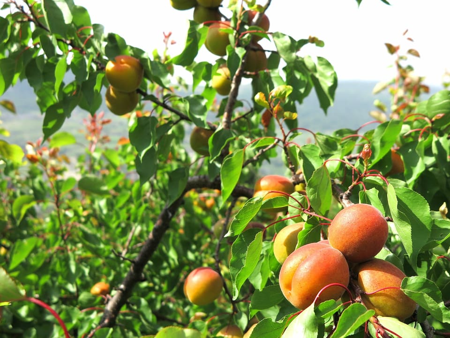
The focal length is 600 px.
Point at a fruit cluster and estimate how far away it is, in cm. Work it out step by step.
Location: (343, 264)
Opposite edges: (273, 248), (404, 276)
Size in the image = √((404 - 273)² + (276 - 248)²) = 134 px
True size ≈ 8.9 cm
Distance from the camera = focal length · true size / size in the image = 600 · 8.9 / 134 = 39.9 cm
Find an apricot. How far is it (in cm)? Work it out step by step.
Location: (313, 274)
Opposite edges: (281, 290), (344, 259)
Size in the image = √((344 - 281)² + (290 - 259)²) = 70 px
True size ≈ 4.6 cm
Distance from the camera = focal length · true size / size in the image = 600 · 4.6 / 70 = 39.4 cm
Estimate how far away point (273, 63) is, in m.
0.678
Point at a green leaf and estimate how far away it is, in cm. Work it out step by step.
Location: (410, 219)
Opposite edges: (401, 187), (416, 267)
Size in the image = √((416 - 401)² + (267 - 187)²) = 81 px
True size ≈ 5.8 cm
Distance from the camera = focal length · true size / size in the image = 600 · 5.8 / 81 = 43.0 cm
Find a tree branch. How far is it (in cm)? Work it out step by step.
Location: (152, 248)
Opposite edges: (87, 337), (215, 179)
Size in the image = √((215 - 87)² + (337 - 179)²) = 203 px
True size ≈ 24.2 cm
Distance from the camera = focal length · true size / size in the image = 600 · 24.2 / 203 = 71.5 cm
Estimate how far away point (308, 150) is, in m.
0.504
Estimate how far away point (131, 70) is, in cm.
60.0
